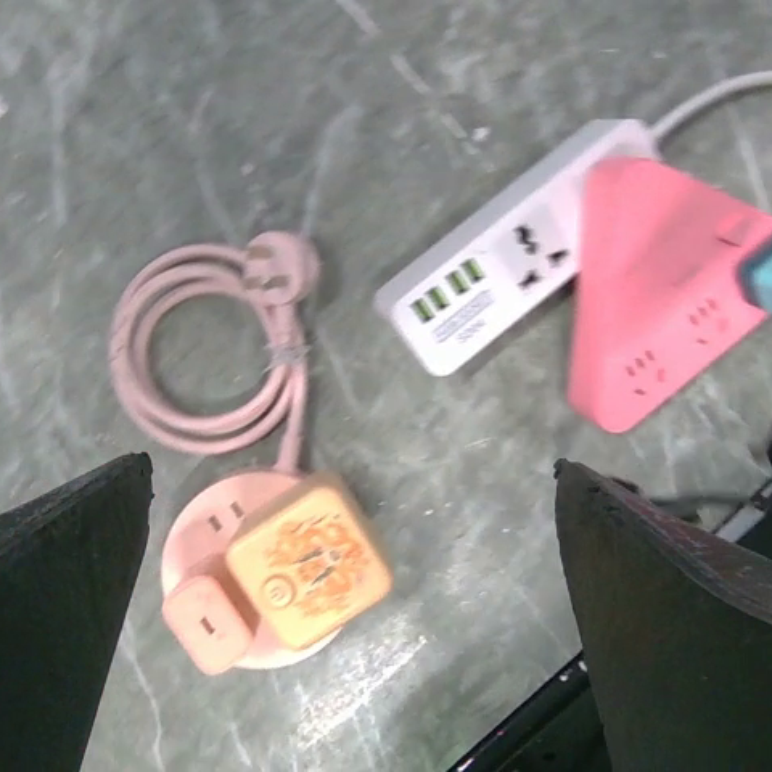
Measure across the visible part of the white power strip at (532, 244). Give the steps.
Physical size ~ 5.7 cm
Edges: (494, 196), (564, 284)
Apparent size = sqrt((564 - 494)**2 + (284 - 196)**2) = 112 px
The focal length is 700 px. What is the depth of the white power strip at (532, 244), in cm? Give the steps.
Distance = focal length * physical size / apparent size = 700 * 5.7 / 112 = 35.6 cm
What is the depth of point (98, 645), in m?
0.121
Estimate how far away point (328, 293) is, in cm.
37.7
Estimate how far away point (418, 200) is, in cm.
37.9
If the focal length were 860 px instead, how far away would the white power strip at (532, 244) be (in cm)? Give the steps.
Distance = focal length * physical size / apparent size = 860 * 5.7 / 112 = 43.8 cm
